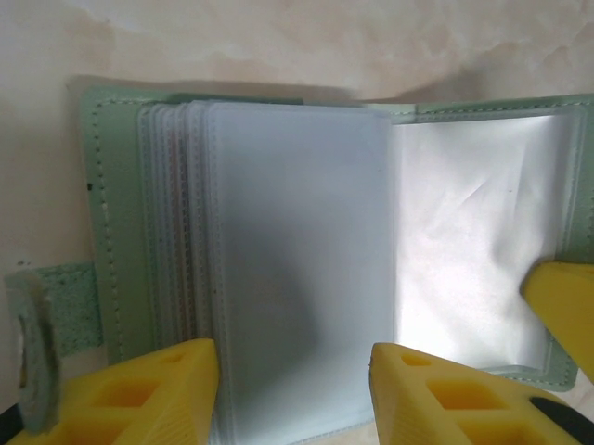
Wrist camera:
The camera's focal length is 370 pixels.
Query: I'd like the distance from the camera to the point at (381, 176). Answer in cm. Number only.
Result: 10.5
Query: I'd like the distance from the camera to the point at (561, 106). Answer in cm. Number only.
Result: 10.9
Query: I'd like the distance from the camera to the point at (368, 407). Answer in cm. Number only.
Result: 11.1
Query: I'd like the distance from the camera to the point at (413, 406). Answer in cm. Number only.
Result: 6.3
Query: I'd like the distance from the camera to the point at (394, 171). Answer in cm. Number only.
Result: 11.3
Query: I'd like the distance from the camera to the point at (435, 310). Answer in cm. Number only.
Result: 12.8
